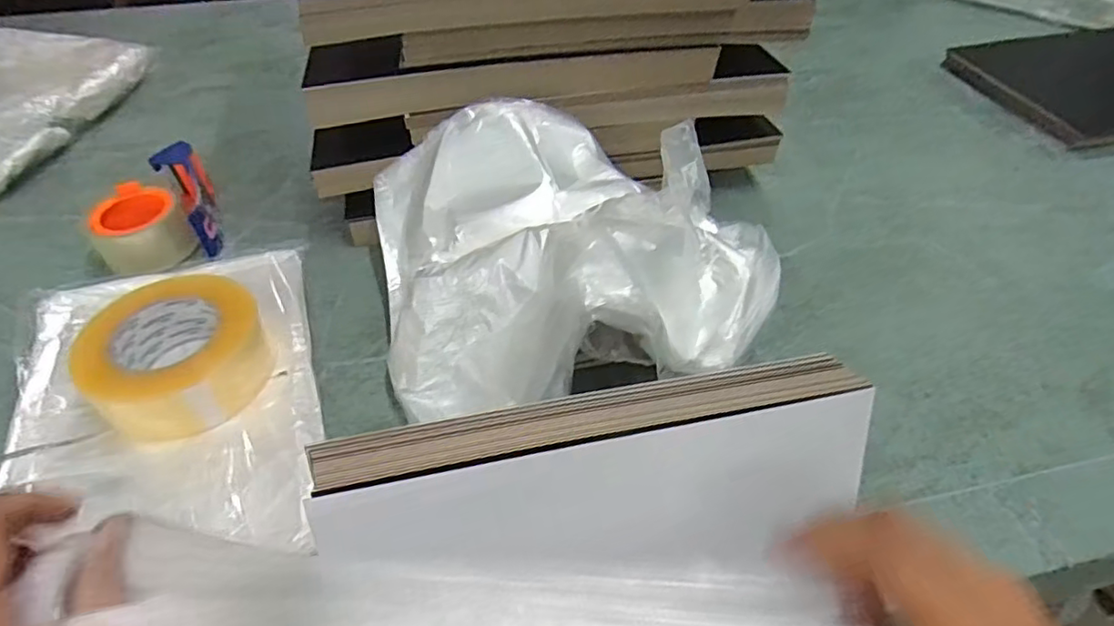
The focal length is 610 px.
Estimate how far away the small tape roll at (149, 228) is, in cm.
61.7
